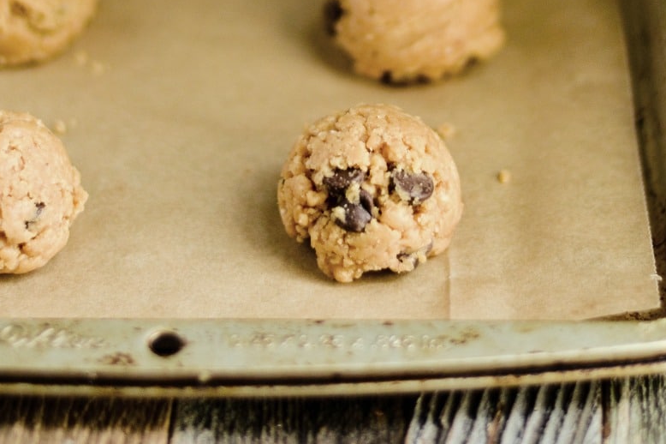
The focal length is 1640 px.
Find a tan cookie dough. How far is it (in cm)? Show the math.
Pixel: (370, 192)
Edges: (277, 187), (460, 197)
Size in pixels = √((460 - 277)² + (197 - 187)²) = 183 px
Actual size ≈ 3.6 cm
Depth = focal length · actual size / size in pixels = 1640 · 3.6 / 183 = 32.3 cm
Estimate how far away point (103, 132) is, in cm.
34.7
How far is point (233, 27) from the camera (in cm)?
37.5
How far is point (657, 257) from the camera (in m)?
0.327
